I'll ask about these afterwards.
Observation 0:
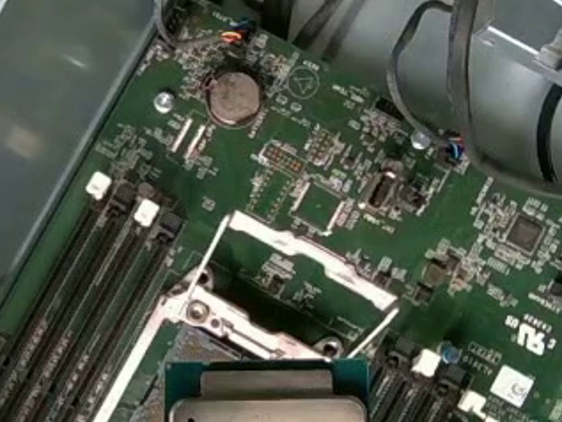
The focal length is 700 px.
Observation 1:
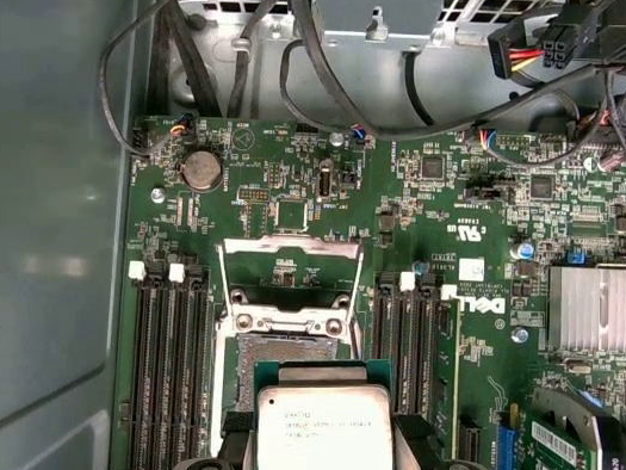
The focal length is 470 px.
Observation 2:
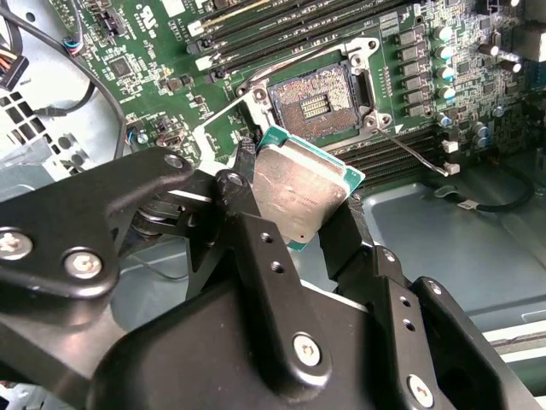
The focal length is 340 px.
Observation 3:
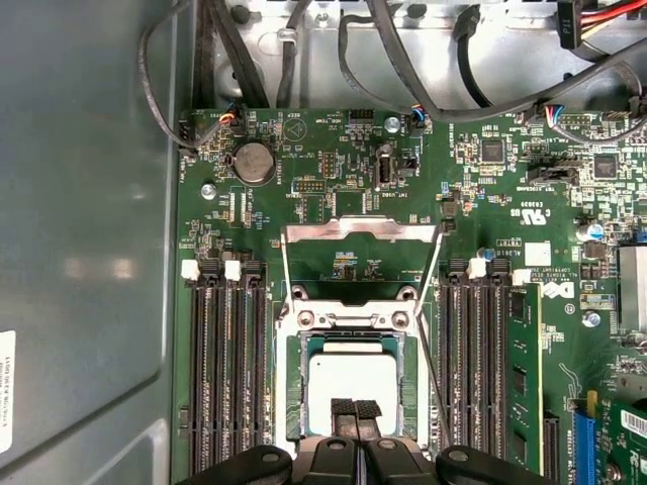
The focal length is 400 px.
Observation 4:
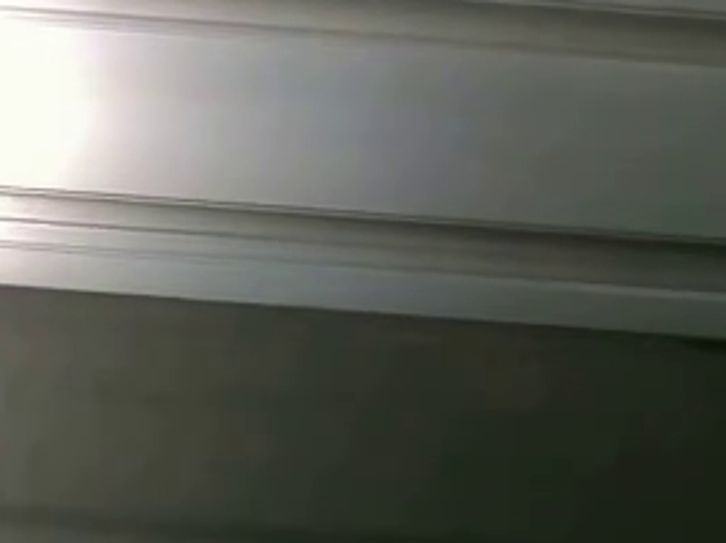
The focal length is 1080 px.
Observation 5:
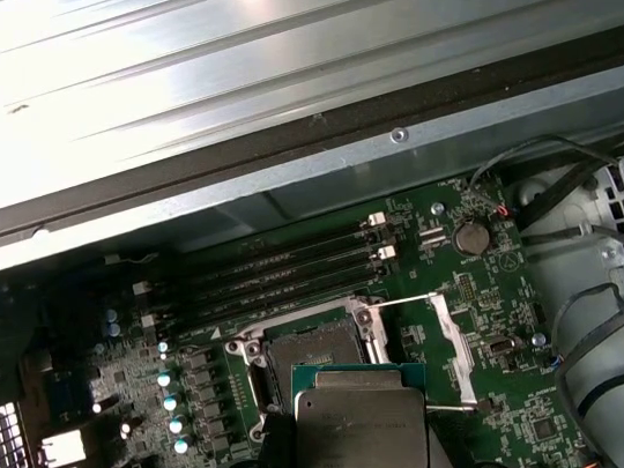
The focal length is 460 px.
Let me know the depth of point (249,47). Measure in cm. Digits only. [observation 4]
21.4

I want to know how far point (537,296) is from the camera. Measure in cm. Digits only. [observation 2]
17.9

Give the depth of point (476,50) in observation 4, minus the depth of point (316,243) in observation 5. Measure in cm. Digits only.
-7.7

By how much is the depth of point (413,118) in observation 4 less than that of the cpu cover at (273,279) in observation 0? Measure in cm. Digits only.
5.5

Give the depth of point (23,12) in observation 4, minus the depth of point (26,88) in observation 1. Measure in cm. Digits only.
6.2

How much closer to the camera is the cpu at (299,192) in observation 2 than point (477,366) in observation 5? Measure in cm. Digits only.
13.0

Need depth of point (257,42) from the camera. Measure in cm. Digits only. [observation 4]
21.3

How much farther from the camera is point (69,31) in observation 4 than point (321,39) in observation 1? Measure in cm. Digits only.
3.7

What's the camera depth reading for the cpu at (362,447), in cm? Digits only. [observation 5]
14.1

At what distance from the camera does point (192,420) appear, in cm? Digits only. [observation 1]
24.2

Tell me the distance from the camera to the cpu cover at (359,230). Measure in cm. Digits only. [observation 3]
19.8

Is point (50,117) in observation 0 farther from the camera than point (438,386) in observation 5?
No.

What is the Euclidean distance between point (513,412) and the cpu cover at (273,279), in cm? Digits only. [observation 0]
10.3

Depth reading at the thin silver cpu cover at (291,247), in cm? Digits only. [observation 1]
25.0

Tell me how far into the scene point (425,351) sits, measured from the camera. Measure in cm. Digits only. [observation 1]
24.6

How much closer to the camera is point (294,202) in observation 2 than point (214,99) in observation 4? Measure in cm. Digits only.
7.5

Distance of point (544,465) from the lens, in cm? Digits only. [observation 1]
20.8

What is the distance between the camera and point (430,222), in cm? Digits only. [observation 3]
19.9

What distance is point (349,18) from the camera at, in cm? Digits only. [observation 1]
17.4

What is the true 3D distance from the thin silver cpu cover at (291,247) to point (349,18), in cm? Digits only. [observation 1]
11.8

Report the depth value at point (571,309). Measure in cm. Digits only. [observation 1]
24.2

